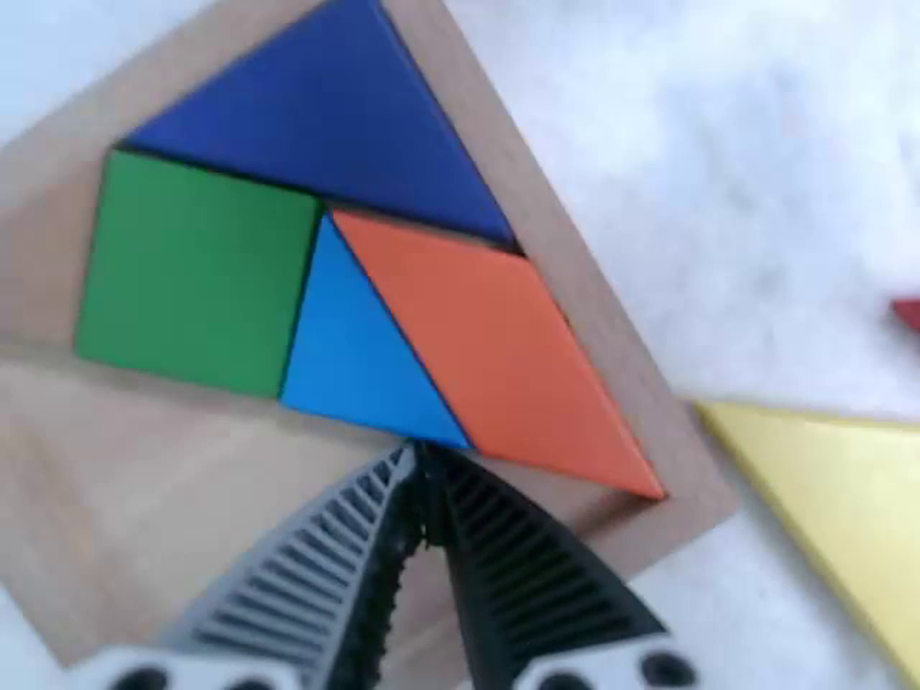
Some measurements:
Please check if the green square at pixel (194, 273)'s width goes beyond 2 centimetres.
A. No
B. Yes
B
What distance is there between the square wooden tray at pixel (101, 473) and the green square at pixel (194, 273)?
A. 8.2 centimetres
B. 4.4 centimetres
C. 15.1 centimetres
B
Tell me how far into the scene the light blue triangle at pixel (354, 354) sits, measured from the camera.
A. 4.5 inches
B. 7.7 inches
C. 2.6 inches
A
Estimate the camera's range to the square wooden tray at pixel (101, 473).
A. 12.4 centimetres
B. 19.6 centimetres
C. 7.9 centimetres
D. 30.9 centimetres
A
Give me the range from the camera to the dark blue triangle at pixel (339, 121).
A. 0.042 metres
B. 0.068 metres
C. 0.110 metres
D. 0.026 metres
C
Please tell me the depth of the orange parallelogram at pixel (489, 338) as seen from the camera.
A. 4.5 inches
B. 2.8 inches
A
